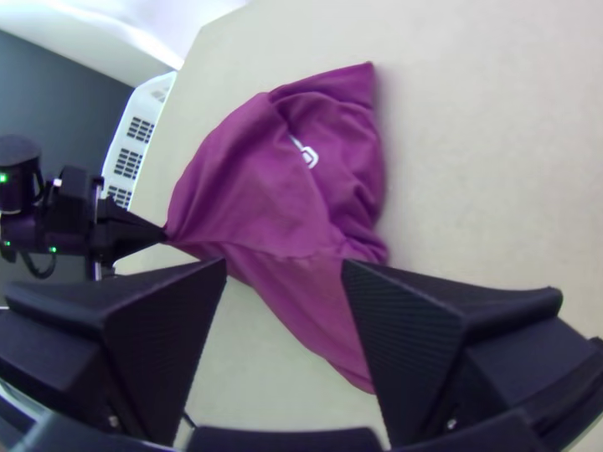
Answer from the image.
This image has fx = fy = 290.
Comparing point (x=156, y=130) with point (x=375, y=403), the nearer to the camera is point (x=375, y=403).
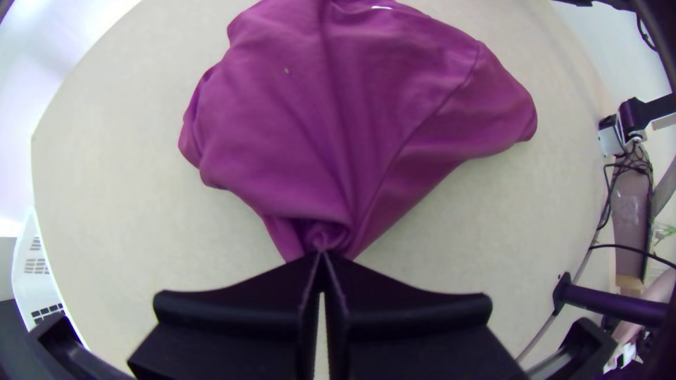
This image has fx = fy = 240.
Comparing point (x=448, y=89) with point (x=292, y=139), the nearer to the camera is point (x=292, y=139).
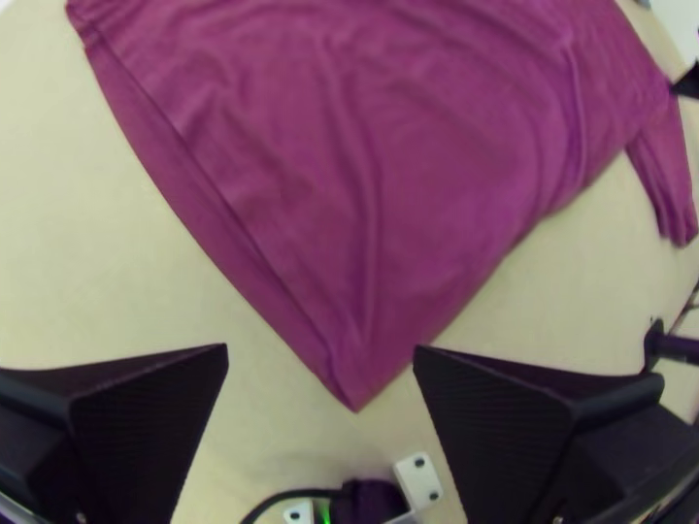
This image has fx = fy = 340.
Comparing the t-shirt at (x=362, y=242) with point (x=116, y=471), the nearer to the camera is point (x=116, y=471).
